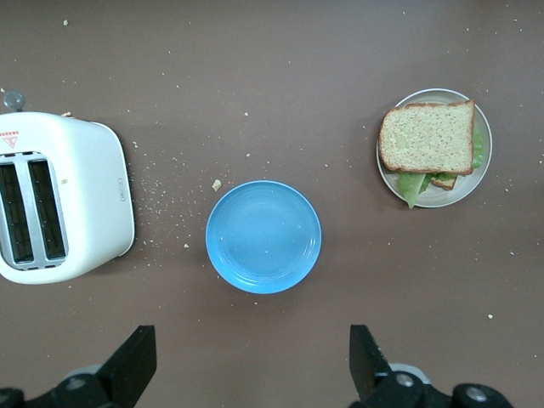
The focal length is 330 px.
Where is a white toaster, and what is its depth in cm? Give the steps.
Location: (66, 217)
Edges: (67, 117), (67, 279)
Size in the image = 279 − 117 = 162 px
True size ≈ 21.2 cm
Distance = focal length × true size / size in the image = 330 × 21.2 / 162 = 43.2 cm
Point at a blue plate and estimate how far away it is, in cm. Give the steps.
Location: (263, 229)
Edges: (206, 237), (320, 237)
Size in the image = 320 − 206 = 114 px
True size ≈ 19.8 cm
Distance = focal length × true size / size in the image = 330 × 19.8 / 114 = 57.3 cm
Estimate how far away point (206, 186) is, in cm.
57.7
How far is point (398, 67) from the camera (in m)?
0.56
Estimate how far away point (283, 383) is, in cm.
62.6
